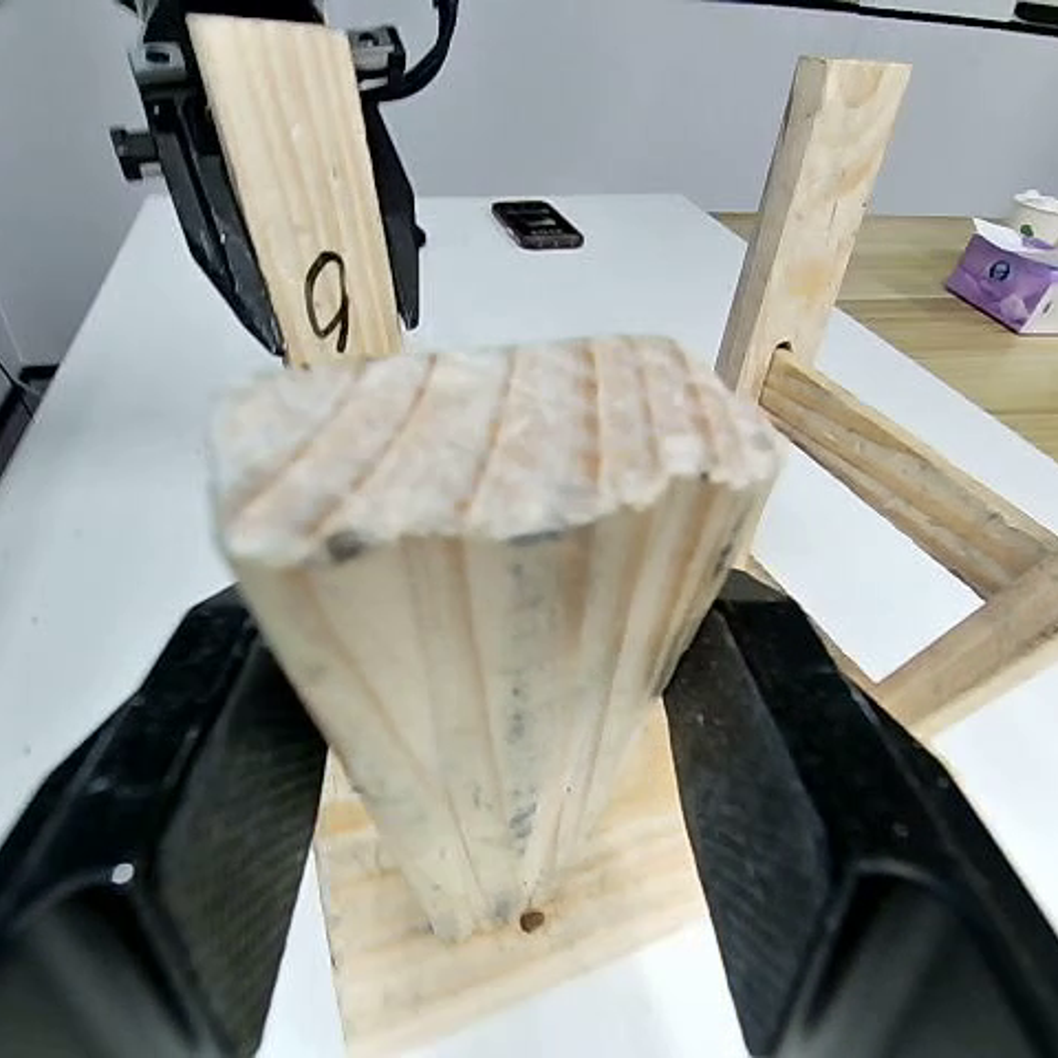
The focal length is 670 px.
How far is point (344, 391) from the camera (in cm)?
6.8
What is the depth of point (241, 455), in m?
0.062
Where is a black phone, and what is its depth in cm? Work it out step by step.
Pixel: (536, 221)
Opposite edges: (501, 225), (574, 225)
Span in the image = 574 - 501 = 73 px
True span ~ 8.3 cm
Distance = focal length * true span / span in the image = 670 * 8.3 / 73 = 76.2 cm
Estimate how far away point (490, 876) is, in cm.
11.5
